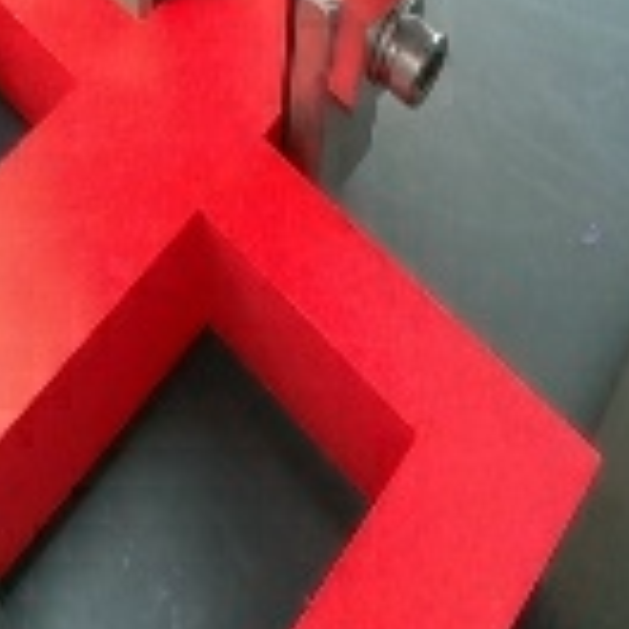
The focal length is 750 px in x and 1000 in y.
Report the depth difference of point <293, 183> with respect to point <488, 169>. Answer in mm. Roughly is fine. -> -42 mm.
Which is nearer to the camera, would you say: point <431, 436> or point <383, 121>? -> Point <431, 436>.
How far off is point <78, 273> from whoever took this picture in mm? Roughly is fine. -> 124 mm.
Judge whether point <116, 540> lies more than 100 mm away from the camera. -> Yes.
